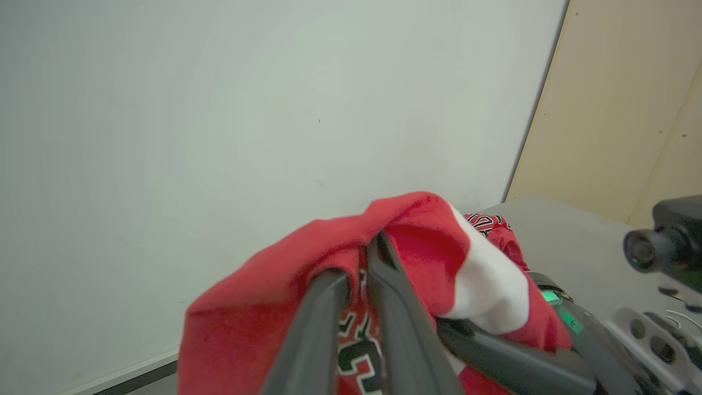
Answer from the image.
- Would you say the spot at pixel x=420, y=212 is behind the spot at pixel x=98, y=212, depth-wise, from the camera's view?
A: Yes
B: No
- B
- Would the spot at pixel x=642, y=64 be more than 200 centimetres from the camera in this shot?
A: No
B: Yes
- A
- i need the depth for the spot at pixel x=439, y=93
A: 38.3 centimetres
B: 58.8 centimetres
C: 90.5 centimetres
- C
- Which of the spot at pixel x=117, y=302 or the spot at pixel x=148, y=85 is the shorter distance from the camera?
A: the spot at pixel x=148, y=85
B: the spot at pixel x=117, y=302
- A
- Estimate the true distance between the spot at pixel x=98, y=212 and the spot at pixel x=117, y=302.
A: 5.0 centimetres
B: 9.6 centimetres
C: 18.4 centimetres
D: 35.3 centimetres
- C
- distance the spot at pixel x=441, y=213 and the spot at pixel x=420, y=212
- 0.9 centimetres
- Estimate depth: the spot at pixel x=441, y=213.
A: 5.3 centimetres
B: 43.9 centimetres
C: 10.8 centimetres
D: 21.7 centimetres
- C
